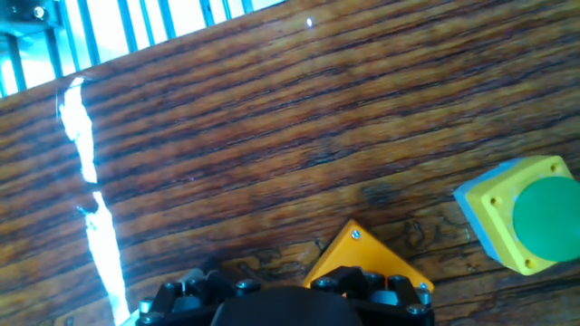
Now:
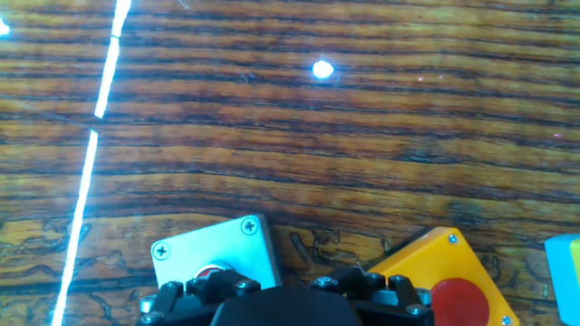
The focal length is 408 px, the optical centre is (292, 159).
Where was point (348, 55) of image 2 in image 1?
[229, 90]
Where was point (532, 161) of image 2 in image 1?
[420, 126]
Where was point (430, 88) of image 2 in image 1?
[311, 94]
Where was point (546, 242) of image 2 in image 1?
[454, 193]
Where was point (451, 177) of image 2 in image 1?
[355, 165]
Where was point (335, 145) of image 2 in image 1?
[248, 174]
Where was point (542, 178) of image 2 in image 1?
[433, 138]
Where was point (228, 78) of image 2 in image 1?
[133, 149]
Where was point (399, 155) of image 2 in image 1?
[305, 163]
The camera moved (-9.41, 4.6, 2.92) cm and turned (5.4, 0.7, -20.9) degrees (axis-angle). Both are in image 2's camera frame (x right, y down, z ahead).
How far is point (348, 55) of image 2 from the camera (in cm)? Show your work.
Same point in image 1: (229, 90)
Lens distortion: small
With the camera's turn undone = (229, 90) rotated by (-5.4, -0.7, 20.9) degrees = (246, 110)
Parallax in x = 246 - 348 = -102 px
Pixels from centre = 246 - 292 = -46 px
Depth = (focal length * move right - pixels from centre * move ahead) / parallax = (408 * (-9.41) - (-46) * 2.92) / (-102) = (-3839.28 - (-134.32)) / (-102) = -3704.96 / (-102) = 36.3 cm
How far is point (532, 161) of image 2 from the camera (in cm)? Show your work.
Same point in image 1: (420, 126)
Lens distortion: small
With the camera's turn undone = (420, 126) rotated by (-5.4, -0.7, 20.9) degrees = (411, 211)
Parallax in x = 411 - 532 = -121 px
Pixels from centre = 411 - 292 = 119 px
Depth = (focal length * move right - pixels from centre * move ahead) / parallax = (408 * (-9.41) - 119 * 2.92) / (-121) = (-3839.28 - 347.48) / (-121) = -4186.76 / (-121) = 34.6 cm
